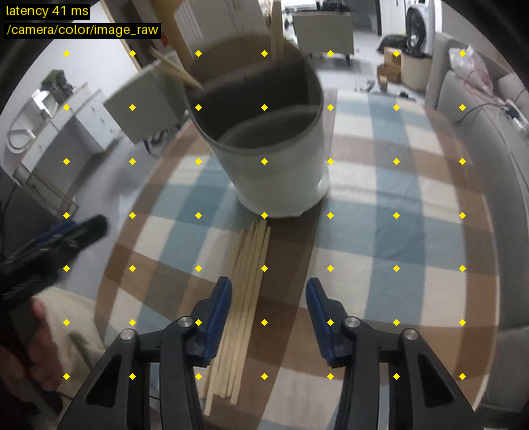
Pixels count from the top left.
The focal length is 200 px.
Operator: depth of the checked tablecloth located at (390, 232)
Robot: Roughly 19.1 cm.
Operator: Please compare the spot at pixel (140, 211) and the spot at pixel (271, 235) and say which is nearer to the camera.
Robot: The spot at pixel (271, 235) is nearer.
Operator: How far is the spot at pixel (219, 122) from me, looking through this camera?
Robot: Depth: 15.7 cm.
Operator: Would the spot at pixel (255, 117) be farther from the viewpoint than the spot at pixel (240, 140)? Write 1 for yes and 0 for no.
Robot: 1
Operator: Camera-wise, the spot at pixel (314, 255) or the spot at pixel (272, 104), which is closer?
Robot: Should be the spot at pixel (272, 104).
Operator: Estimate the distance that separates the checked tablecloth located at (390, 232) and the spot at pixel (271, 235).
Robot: Looks like 13.0 cm.
